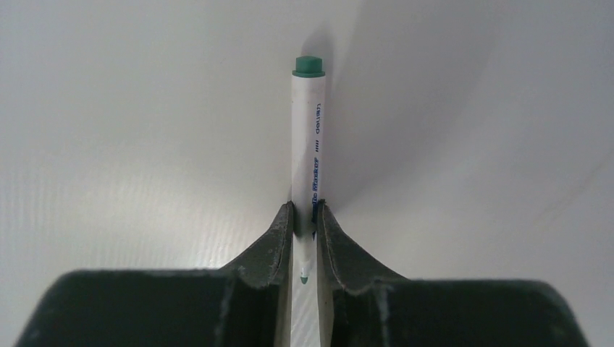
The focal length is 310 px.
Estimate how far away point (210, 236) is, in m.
0.163
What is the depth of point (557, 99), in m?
0.123
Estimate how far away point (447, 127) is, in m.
0.131
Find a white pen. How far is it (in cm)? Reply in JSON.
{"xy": [308, 75], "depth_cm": 12.0}
